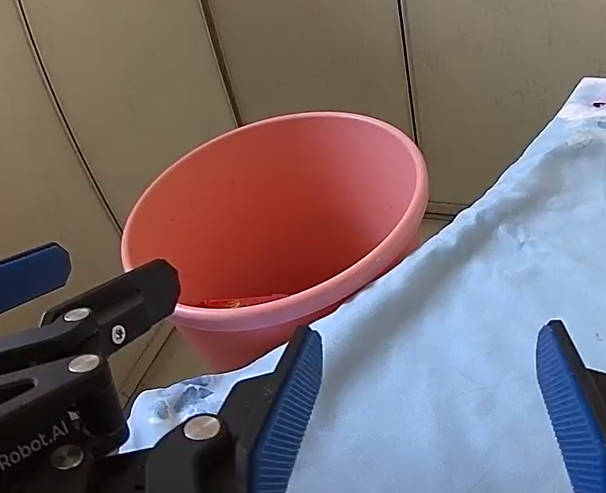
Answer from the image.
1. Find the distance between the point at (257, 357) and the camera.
approx. 28.1 centimeters
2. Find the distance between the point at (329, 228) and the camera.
approx. 46.3 centimeters
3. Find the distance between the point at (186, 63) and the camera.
approx. 81.8 centimeters
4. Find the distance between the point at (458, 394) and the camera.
approx. 20.1 centimeters
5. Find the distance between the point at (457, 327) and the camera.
approx. 22.6 centimeters
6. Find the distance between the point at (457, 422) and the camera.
approx. 19.1 centimeters
